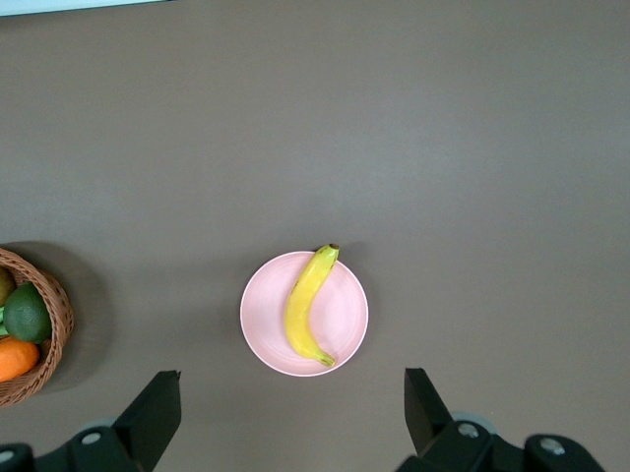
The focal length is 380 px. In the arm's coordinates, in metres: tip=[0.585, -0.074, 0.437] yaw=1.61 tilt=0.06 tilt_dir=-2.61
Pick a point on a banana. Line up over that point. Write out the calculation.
Banana: pixel (316, 272)
Where the gripper would land: (315, 261)
Gap right in the image: about 0.001 m
Gap up in the image: about -0.016 m
Image right, in the arm's axes = (cos(yaw), sin(yaw)) = (cos(1.61), sin(1.61)) = (-0.039, 0.999)
Image up, in the arm's axes = (-sin(yaw), cos(yaw)) = (-0.999, -0.039)
Move = gap right * image right + gap up * image up = 0.001 * (-0.039, 0.999) + (-0.016) * (-0.999, -0.039) = (0.016, 0.002) m
Target = tip + move = (0.585, -0.074) + (0.016, 0.002) = (0.601, -0.072) m
Length of the move = sqrt(0.016^2 + 0.002^2) = 0.016 m
Lined up already (within 0.02 m)? 0.016 < 0.02, so yes
